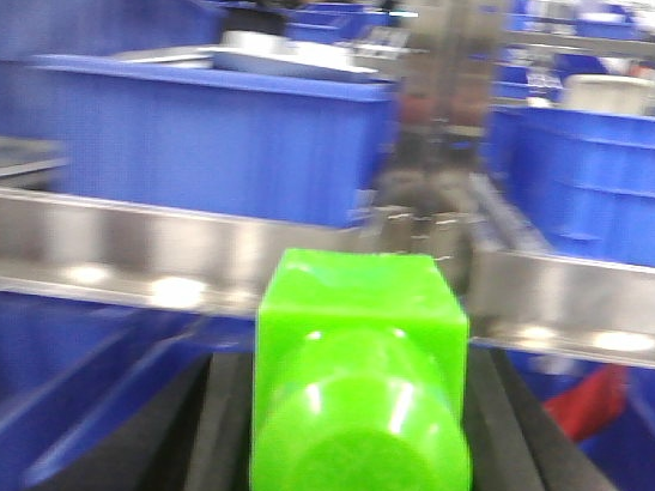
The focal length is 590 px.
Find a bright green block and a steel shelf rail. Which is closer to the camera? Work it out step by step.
Bright green block: pixel (359, 405), depth: about 7.9 cm
Steel shelf rail: pixel (151, 254), depth: about 62.8 cm
Comparison: 7.9 < 62.8
Closer to the camera: bright green block
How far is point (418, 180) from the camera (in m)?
0.649
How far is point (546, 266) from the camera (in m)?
0.601
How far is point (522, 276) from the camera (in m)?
0.608
